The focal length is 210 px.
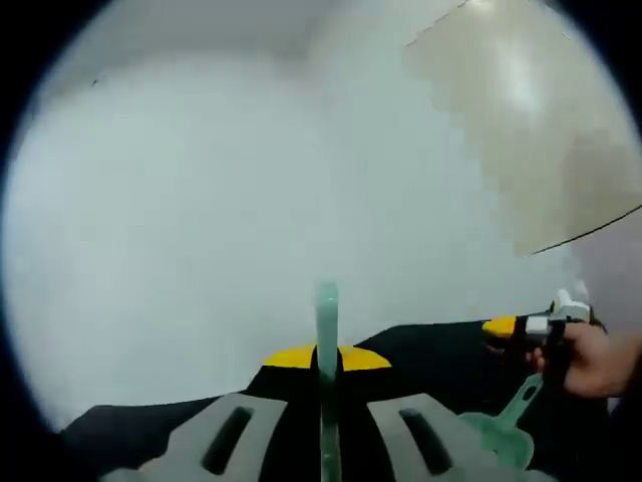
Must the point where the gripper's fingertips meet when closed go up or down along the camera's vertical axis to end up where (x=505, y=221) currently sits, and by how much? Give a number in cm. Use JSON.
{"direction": "up", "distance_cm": 11.4}

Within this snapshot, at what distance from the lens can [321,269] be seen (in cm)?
69.4

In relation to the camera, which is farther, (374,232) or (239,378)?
(374,232)

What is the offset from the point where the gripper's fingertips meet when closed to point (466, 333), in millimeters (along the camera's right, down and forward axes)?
(359, 170, 302)

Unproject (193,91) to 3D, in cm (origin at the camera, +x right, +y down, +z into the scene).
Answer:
(-57.1, -65.9, 57.2)

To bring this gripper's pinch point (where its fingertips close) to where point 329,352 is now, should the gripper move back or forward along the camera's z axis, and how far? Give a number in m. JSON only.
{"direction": "back", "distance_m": 0.038}

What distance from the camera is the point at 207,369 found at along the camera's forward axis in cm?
45.2

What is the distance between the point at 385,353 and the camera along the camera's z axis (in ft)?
1.71

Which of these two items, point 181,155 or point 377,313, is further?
point 377,313

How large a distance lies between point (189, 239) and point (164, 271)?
0.395 feet

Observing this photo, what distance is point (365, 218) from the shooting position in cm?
81.9

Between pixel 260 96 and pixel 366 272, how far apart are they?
0.89 m

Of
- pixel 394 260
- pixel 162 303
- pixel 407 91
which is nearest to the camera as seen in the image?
pixel 162 303

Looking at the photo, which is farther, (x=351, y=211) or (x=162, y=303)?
(x=351, y=211)

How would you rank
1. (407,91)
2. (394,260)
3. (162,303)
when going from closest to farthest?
(162,303)
(407,91)
(394,260)

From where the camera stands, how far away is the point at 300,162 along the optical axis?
0.75m

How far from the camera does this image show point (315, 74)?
886 mm

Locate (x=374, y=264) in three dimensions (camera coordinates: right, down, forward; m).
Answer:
(0.178, 0.064, 0.800)

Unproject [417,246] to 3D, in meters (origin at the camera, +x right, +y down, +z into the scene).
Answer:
(0.287, -0.004, 0.638)

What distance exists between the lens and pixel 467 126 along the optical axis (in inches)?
15.52

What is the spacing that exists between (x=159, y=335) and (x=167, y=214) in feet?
1.15

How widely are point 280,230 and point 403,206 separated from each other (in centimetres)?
40.7

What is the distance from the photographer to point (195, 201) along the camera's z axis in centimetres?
54.1

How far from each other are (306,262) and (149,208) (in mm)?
537

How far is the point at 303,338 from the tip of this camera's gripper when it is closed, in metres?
0.54

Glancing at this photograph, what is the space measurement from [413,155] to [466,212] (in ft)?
0.79

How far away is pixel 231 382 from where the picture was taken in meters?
0.47
